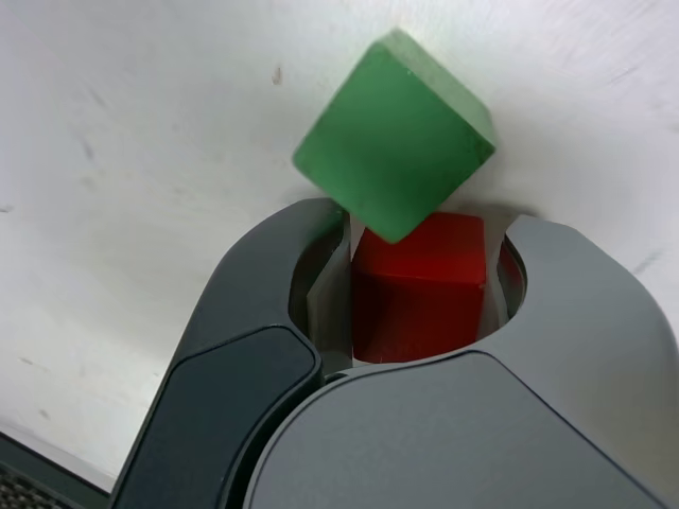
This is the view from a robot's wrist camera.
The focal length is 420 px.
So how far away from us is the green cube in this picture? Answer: approximately 98 millimetres
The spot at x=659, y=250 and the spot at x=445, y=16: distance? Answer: approximately 105 millimetres
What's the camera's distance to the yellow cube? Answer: I don't see a yellow cube.
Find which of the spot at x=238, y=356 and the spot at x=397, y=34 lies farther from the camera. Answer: the spot at x=397, y=34
